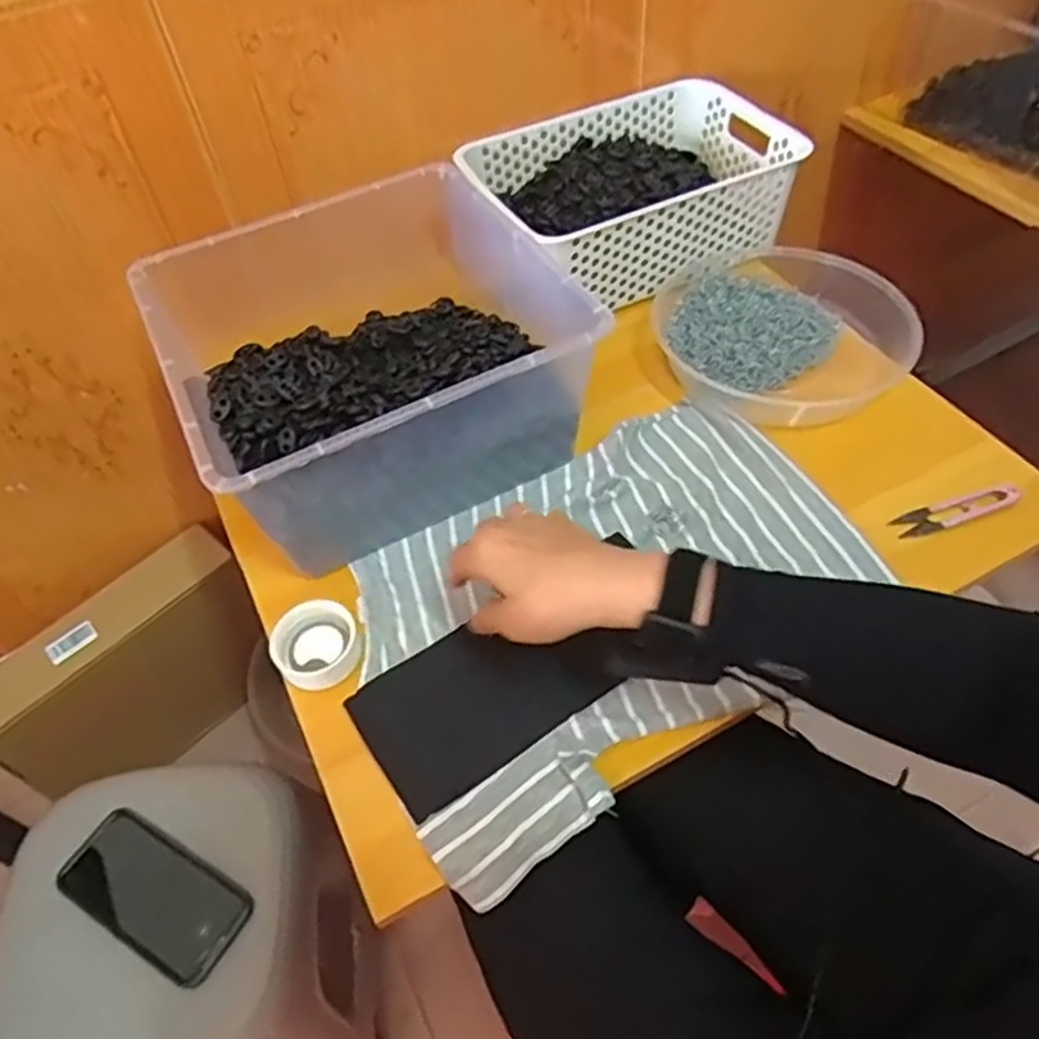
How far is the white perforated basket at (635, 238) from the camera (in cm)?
80.9
